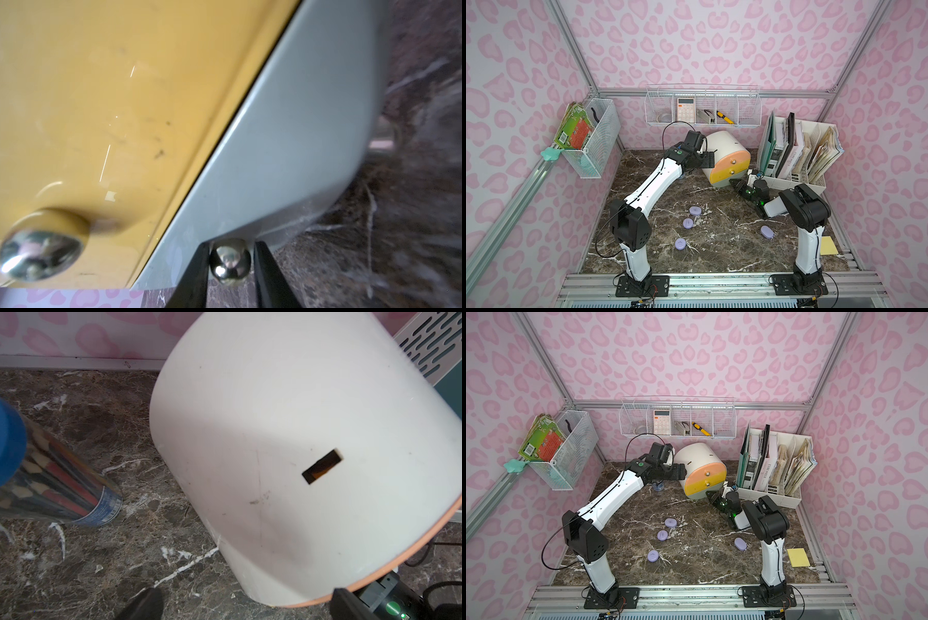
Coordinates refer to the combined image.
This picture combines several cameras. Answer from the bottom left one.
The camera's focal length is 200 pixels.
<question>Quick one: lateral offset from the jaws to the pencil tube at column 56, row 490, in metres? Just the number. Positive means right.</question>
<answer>-0.149</answer>
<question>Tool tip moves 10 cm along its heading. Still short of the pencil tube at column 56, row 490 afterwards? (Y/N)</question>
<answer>N</answer>
